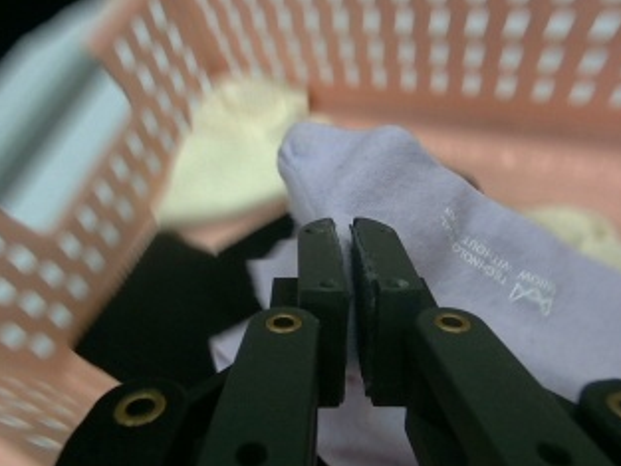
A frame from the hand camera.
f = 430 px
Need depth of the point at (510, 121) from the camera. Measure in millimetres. 204 millimetres.
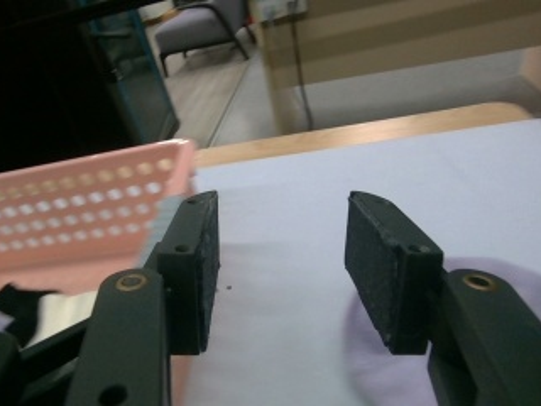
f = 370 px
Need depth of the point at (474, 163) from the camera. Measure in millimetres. 284 millimetres.
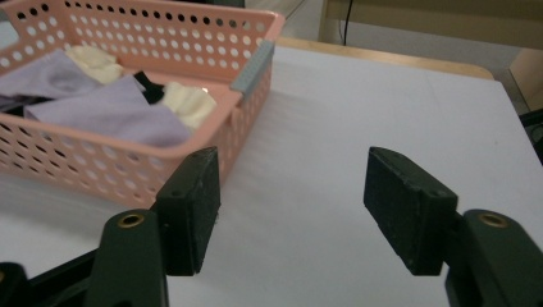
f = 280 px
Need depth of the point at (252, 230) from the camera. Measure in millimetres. 200 millimetres.
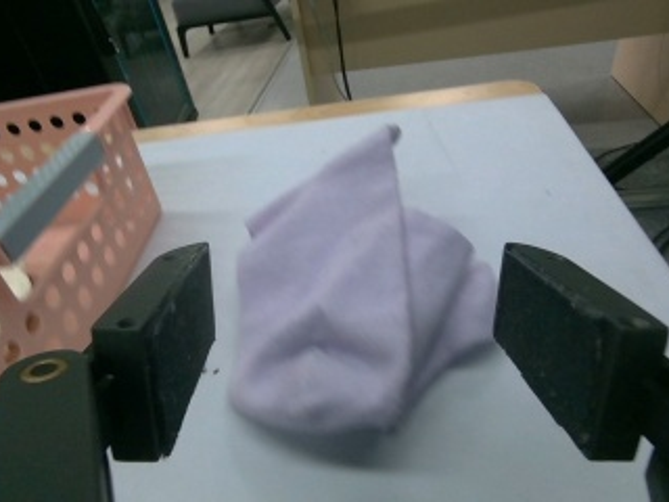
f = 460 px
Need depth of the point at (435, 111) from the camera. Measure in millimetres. 347 millimetres.
